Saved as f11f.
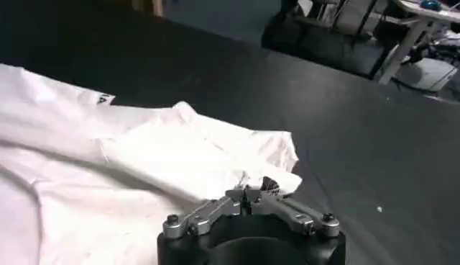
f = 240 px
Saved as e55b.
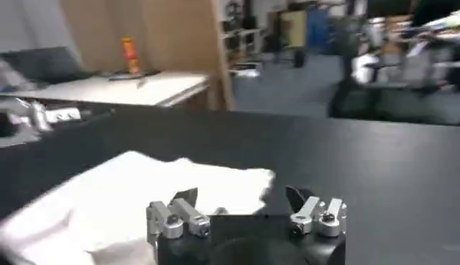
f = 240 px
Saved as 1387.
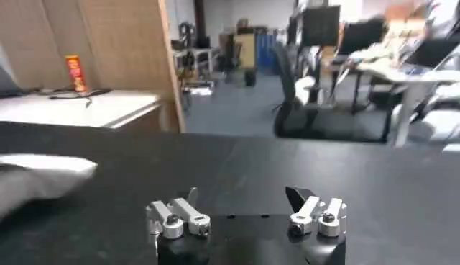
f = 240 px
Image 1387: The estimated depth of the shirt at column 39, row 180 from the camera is 14.2 in.
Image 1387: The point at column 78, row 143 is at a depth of 26.2 in.
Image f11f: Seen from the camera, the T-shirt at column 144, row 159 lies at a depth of 9.5 in.
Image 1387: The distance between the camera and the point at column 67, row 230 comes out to 13.6 in.
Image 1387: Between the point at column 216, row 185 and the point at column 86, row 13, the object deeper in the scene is the point at column 86, row 13.
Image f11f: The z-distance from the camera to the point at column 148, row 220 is 8.6 in.
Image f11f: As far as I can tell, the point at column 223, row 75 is 17.2 in from the camera.
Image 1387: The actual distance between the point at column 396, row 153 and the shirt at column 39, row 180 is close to 29.0 in.
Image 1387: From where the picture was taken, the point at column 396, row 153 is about 22.5 in away.
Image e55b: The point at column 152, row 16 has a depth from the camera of 55.8 in.
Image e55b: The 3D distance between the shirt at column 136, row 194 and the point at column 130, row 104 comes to 21.9 in.
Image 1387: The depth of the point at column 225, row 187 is 17.7 in.
